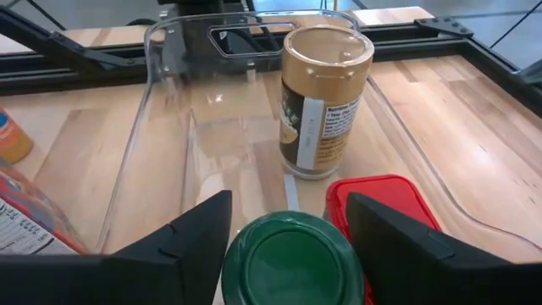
Question: Suppose scene points in front of the lens get negative z values. Which object's z is the minimum of the two, the brown-lidded jar near column 323, row 102 or the green-lidded jar near column 287, row 257?
Answer: the brown-lidded jar

Question: Would a student be correct in claiming the camera is closer to the brown-lidded jar near column 323, row 102 than to the green-lidded jar near column 287, row 257?
Answer: no

